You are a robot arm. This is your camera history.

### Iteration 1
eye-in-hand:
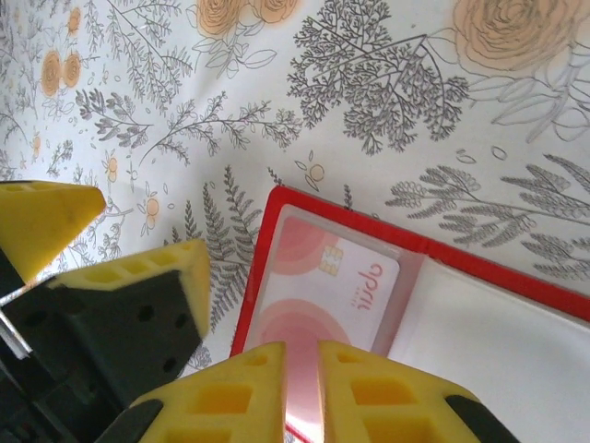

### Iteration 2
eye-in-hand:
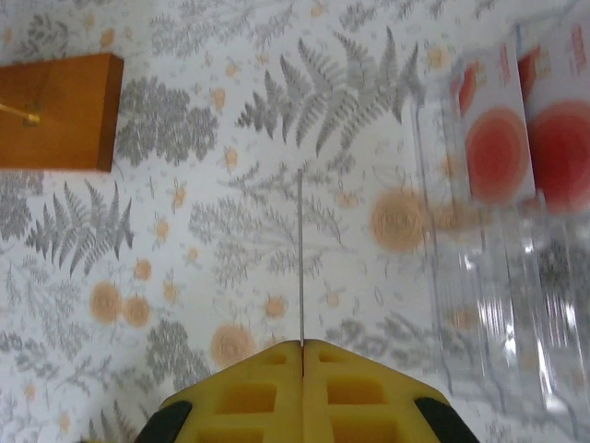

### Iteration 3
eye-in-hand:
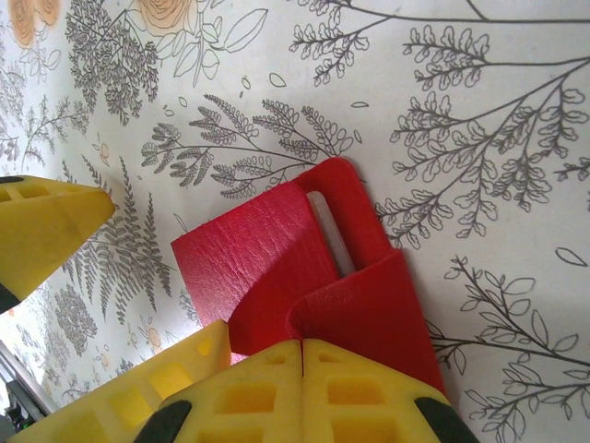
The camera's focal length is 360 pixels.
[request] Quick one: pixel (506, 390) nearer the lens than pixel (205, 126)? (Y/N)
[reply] Y
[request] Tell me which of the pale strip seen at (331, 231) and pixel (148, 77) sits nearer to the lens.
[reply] the pale strip seen at (331, 231)
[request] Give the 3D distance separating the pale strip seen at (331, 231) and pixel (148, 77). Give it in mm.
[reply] 106 mm
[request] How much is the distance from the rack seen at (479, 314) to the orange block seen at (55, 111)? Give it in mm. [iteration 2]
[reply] 438 mm
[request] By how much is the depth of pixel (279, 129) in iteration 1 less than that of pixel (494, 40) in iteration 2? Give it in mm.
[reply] 76 mm
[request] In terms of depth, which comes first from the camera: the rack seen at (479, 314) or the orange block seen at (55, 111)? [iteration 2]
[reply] the rack
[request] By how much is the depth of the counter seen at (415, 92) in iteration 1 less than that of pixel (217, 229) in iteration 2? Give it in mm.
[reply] 179 mm
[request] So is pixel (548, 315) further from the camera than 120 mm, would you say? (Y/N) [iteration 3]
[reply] N
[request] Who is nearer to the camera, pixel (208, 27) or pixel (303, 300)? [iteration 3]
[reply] pixel (303, 300)
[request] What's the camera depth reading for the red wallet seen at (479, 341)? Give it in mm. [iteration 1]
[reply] 125 mm
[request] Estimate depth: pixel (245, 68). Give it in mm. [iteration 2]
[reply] 318 mm
